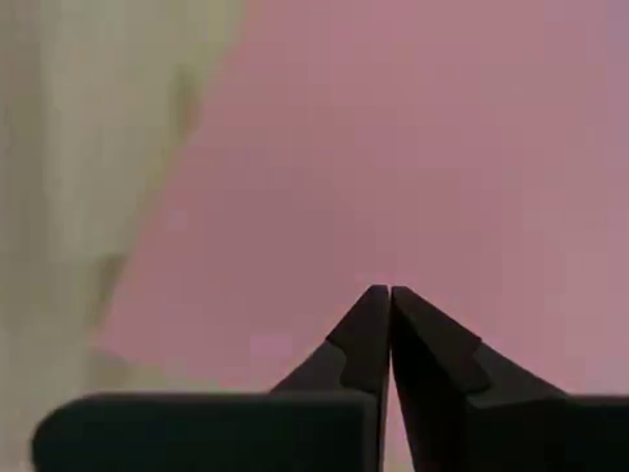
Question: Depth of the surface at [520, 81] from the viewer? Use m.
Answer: approximately 0.15 meters

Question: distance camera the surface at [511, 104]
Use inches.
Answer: approximately 6 inches

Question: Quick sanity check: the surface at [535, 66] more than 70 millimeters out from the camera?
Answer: yes

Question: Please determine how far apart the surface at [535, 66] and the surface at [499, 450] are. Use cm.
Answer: approximately 14 centimeters

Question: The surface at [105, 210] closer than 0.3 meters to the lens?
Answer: yes

